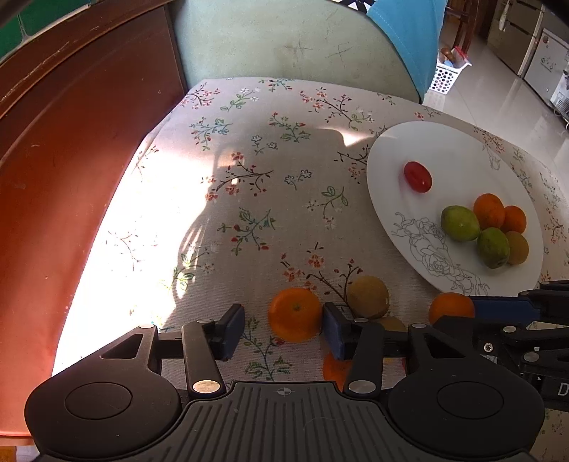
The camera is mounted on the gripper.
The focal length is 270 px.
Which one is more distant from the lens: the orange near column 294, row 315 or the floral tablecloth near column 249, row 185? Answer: The floral tablecloth
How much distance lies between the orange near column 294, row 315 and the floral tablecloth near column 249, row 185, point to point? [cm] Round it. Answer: Approximately 12 cm
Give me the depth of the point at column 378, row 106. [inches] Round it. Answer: Approximately 10 in
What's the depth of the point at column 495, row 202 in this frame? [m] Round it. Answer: Approximately 0.17 m
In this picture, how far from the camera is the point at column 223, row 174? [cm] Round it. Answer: Approximately 21 cm
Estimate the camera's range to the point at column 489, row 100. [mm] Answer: Approximately 1015 mm
